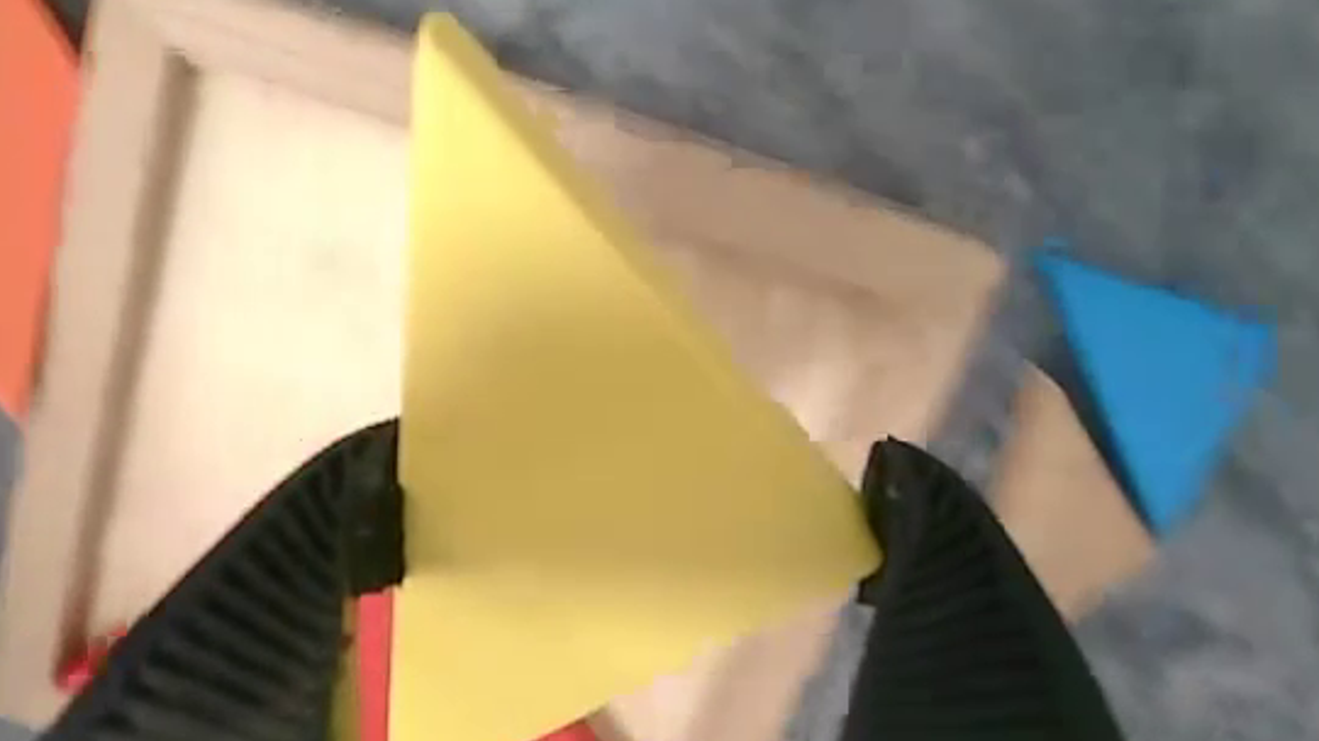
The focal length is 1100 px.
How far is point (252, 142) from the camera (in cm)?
14.9
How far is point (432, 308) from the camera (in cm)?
10.4
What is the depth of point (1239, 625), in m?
0.18
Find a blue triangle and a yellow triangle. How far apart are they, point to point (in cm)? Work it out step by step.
Blue triangle: at (1173, 369), depth ≈ 15.5 cm
Yellow triangle: at (649, 437), depth ≈ 10.7 cm
Offset in the image plane ≈ 7.6 cm
Depth offset = 15.5 - 10.7 = 4.8 cm
Distance = √(offset in the image plane² + depth offset²) = √(7.6² + 4.8²) = 9.0 cm
